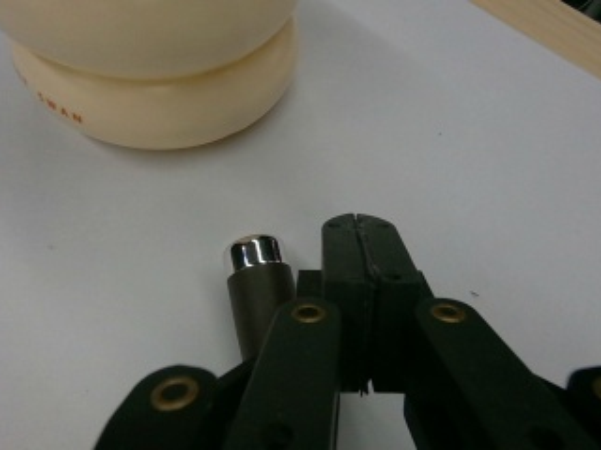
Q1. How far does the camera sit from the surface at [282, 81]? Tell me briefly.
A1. Depth: 15.2 centimetres.

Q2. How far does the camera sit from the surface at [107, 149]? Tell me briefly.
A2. Depth: 15.3 centimetres.

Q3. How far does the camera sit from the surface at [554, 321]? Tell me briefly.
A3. Depth: 13.3 centimetres.

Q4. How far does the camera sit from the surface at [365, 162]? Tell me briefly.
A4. Depth: 16.0 centimetres.

